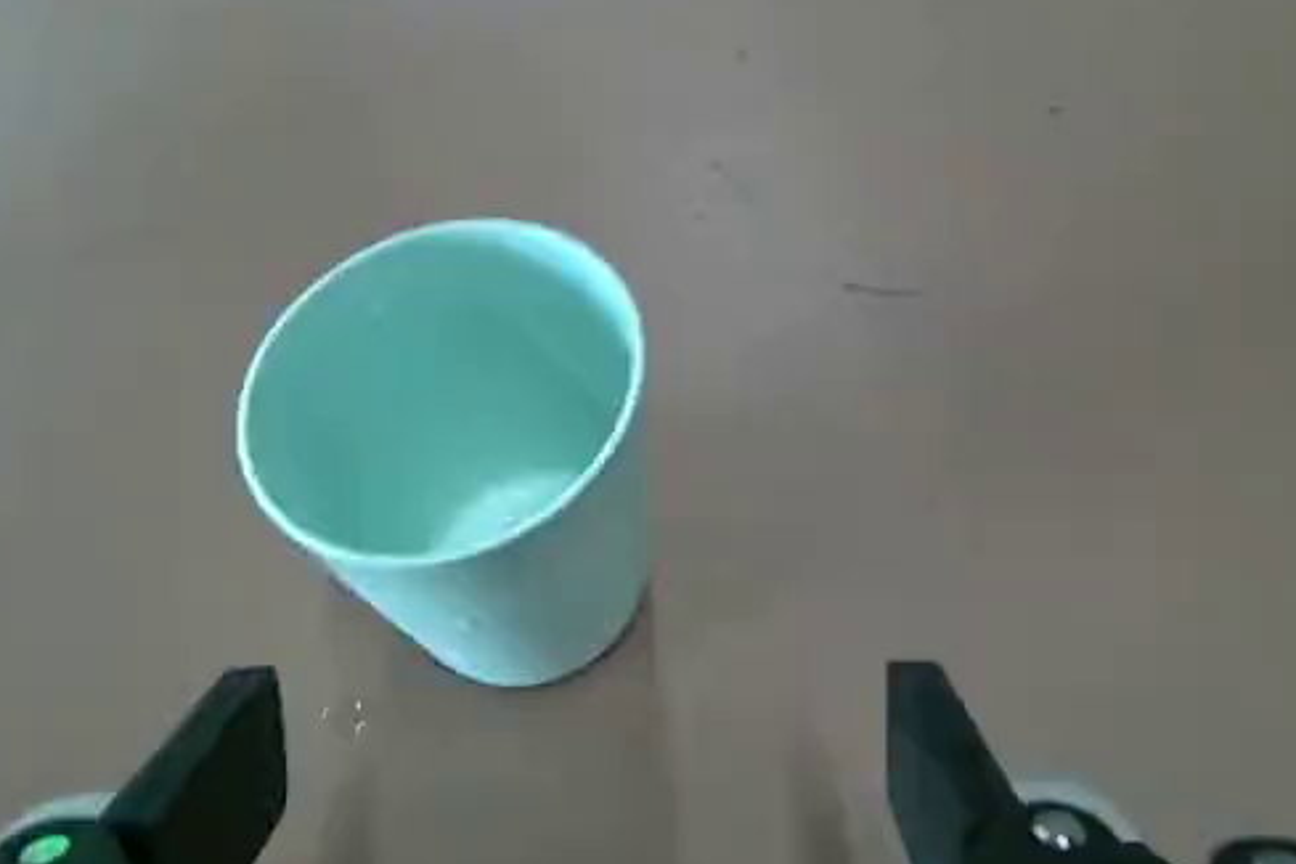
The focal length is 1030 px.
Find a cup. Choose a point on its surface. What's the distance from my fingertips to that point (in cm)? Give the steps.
Where the fingertips would meet: pixel (593, 668), depth ≈ 15.6 cm
Cup: pixel (438, 435), depth ≈ 24.9 cm
Ahead = object depth - fingertip depth = 24.9 - 15.6 = 9.3 cm
Right of the fingertips ≈ -4.3 cm
Down from the fingertips ≈ -2.4 cm
Straight-line distance = √(ahead² + right² + down²) = √(9.3² + (-4.3)² + (-2.4)²) = 10.5 cm
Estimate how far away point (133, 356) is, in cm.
31.3
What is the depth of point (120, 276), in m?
0.337
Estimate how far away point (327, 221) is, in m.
0.343
